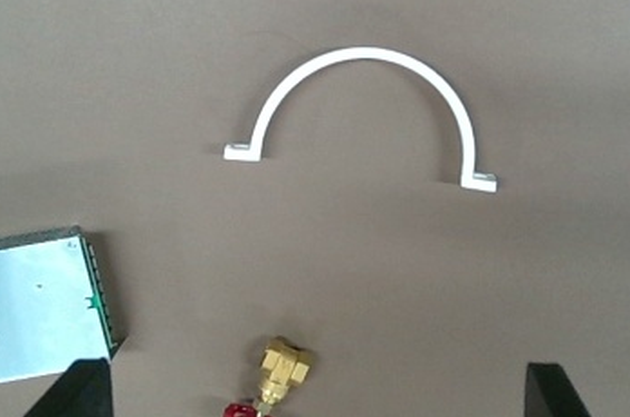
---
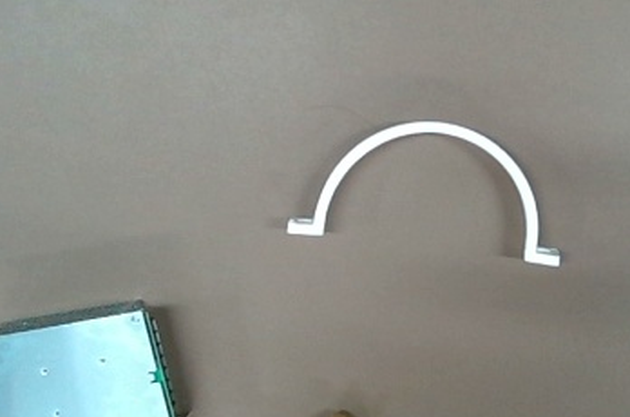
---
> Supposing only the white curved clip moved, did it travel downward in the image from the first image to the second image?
Yes.
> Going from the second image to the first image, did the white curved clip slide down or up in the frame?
Up.
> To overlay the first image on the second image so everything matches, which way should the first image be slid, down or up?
Down.
